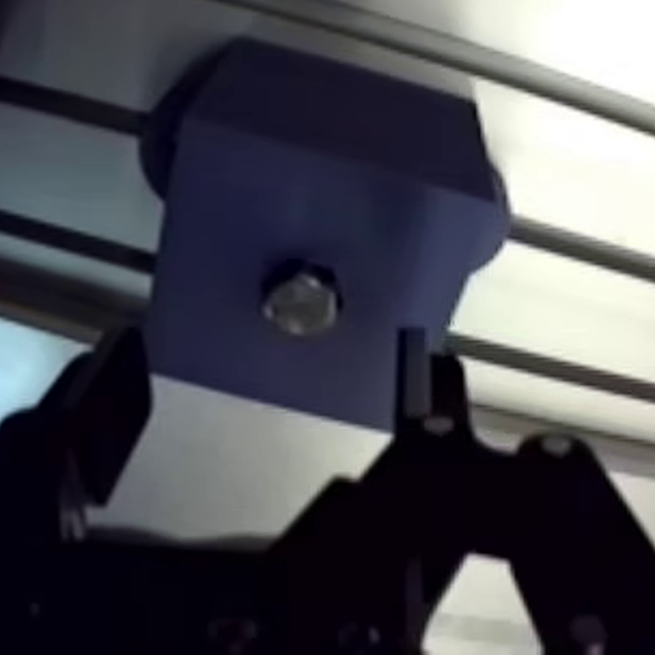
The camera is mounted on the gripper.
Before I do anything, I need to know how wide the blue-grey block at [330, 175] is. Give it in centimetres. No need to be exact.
7 cm.
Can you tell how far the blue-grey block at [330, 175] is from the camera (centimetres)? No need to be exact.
18 cm.
